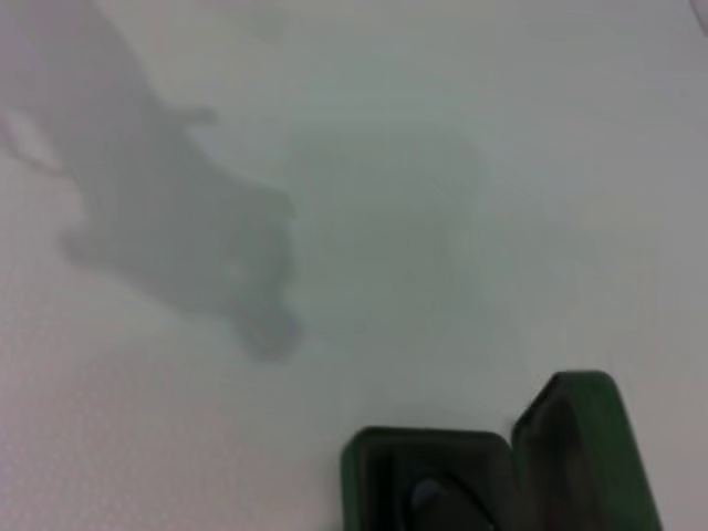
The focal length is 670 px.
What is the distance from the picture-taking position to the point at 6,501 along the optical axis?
204 mm

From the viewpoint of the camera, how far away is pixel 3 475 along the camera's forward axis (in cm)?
20.7

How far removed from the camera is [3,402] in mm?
217
